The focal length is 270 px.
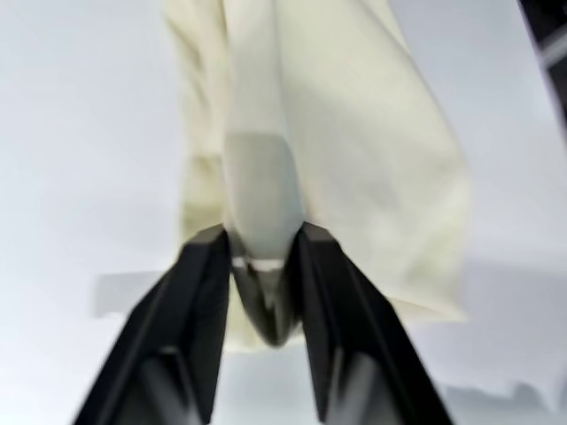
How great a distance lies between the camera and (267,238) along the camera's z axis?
8.0 cm

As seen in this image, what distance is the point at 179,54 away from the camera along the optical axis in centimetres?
14.4

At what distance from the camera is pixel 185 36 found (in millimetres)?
140

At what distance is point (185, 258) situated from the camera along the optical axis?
0.226 feet

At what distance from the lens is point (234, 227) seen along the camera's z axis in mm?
82

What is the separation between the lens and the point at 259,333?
83mm

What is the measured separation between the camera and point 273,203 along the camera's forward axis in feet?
0.273

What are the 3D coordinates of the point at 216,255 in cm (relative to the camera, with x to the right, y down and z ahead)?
(-1.8, 0.8, 7.0)

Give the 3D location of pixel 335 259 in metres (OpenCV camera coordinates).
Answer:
(0.013, 0.009, 0.068)

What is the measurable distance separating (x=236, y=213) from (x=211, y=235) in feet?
0.047

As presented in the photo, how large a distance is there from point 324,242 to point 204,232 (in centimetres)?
3.3

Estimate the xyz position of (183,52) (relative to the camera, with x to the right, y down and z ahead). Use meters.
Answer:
(-0.053, -0.091, 0.142)

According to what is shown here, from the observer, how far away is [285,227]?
8.1 centimetres

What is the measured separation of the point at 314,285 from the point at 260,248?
21 millimetres

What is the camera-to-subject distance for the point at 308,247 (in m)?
0.070
